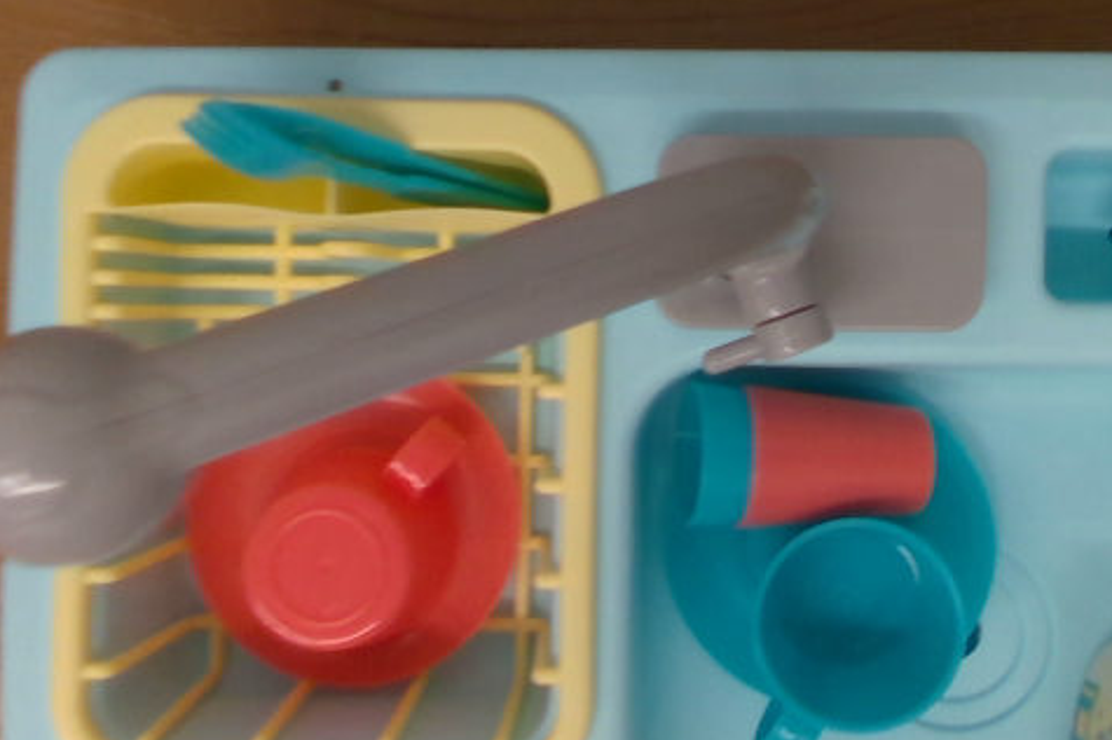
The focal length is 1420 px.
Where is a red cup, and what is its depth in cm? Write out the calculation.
Pixel: (352, 542)
Edge pixels: (213, 606), (518, 493)
Span in the image = sqrt((518 - 213)**2 + (606 - 493)**2) = 325 px
Real span ~ 9.3 cm
Distance = focal length * real span / span in the image = 1420 * 9.3 / 325 = 40.6 cm
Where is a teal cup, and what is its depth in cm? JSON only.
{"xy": [857, 633], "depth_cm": 43.2}
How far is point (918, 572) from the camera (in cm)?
41.2
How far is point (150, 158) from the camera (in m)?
0.384
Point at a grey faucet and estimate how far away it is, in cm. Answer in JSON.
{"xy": [71, 436], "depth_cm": 18.4}
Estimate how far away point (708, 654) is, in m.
0.432
